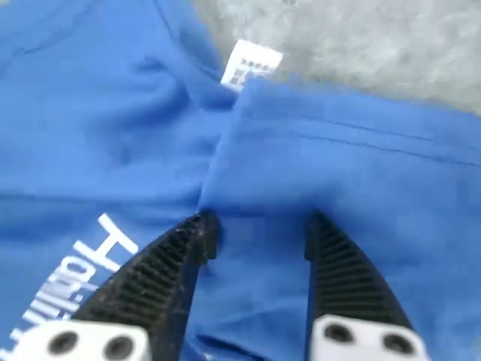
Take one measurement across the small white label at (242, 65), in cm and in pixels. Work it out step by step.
Physical size ≈ 1.4 cm
Opposite edges: (228, 60), (266, 75)
Size in pixels = √((266 − 228)² + (75 − 60)²) = 41 px
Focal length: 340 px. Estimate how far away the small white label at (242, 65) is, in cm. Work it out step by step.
Distance from the camera = focal length × physical size / size in pixels = 340 × 1.4 / 41 = 11.6 cm
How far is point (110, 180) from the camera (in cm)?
12.9
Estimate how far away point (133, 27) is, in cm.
11.1
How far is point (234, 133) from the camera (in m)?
0.120
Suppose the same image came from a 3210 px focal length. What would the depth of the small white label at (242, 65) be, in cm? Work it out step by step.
Distance from the camera = focal length × physical size / size in pixels = 3210 × 1.4 / 41 = 109.6 cm
